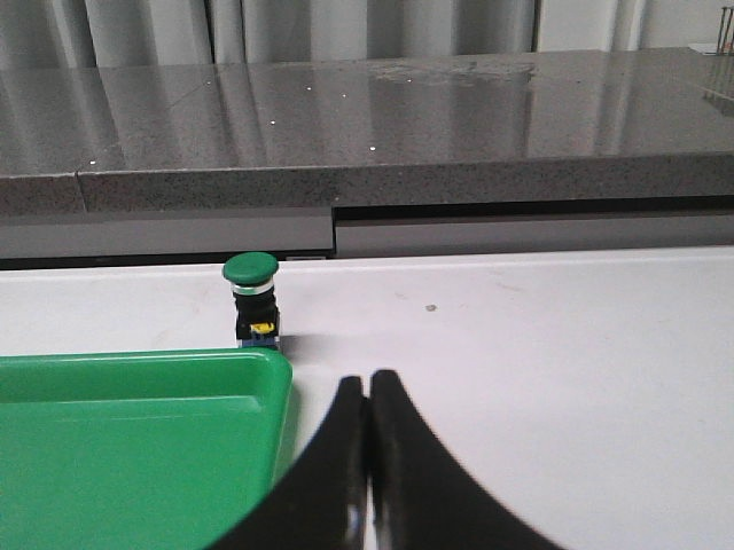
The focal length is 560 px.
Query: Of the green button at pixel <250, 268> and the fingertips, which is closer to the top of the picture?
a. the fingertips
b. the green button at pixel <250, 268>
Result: b.
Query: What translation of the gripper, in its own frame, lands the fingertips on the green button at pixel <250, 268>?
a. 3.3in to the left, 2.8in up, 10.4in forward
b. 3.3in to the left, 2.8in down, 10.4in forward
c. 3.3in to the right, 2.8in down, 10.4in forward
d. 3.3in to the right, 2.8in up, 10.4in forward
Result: b.
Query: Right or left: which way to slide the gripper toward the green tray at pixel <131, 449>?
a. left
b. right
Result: a.
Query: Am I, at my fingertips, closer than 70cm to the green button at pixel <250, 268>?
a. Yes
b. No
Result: a.
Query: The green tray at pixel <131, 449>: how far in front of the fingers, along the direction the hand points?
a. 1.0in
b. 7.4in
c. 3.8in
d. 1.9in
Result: b.
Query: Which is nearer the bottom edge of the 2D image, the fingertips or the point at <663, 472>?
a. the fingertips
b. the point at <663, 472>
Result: b.
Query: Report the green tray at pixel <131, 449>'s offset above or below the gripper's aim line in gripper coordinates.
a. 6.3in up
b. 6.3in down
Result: b.
